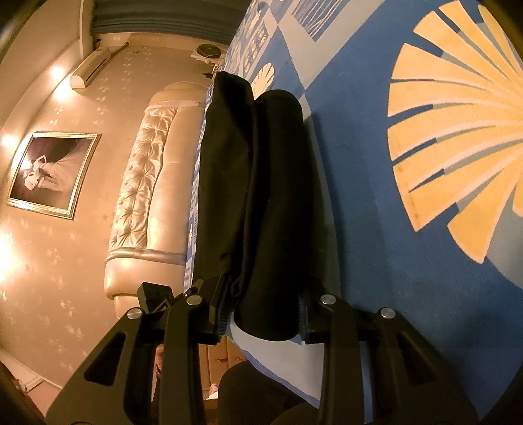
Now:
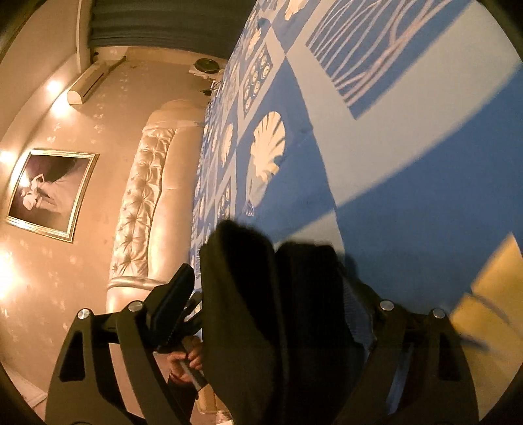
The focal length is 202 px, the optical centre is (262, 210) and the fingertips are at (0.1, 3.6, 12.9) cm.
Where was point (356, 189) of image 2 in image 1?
[316, 75]
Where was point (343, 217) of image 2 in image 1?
[308, 93]
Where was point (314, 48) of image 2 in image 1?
[296, 14]
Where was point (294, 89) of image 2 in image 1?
[282, 43]
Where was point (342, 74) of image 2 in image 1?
[310, 23]
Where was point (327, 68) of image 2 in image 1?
[302, 23]
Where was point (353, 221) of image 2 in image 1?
[314, 91]
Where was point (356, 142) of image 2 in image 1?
[315, 53]
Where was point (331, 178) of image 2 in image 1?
[302, 77]
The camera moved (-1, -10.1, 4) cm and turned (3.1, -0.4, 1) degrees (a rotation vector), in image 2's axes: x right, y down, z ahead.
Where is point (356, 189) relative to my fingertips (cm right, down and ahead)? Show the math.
Same point in image 1: (316, 75)
Lens distortion: too large to triangulate
Depth by eye ≈ 11.1 cm
Right of the camera ≈ 5.6 cm
Down from the camera ≈ -1.3 cm
From the fingertips = (right, down, depth) - fingertips = (5.6, -1.3, 11.1) - (0.1, 3.6, 12.9) = (5.5, -4.9, -1.8) cm
Between the fingers? no
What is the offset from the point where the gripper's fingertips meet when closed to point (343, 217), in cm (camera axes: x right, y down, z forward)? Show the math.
Same point in image 1: (308, 93)
Lens distortion: too large to triangulate
Depth by eye ≈ 12.0 cm
Right of the camera ≈ 5.1 cm
Down from the camera ≈ 0.4 cm
From the fingertips = (right, down, depth) - fingertips = (5.1, 0.4, 12.0) - (0.1, 3.6, 12.9) = (5.0, -3.2, -0.9) cm
Between the fingers? no
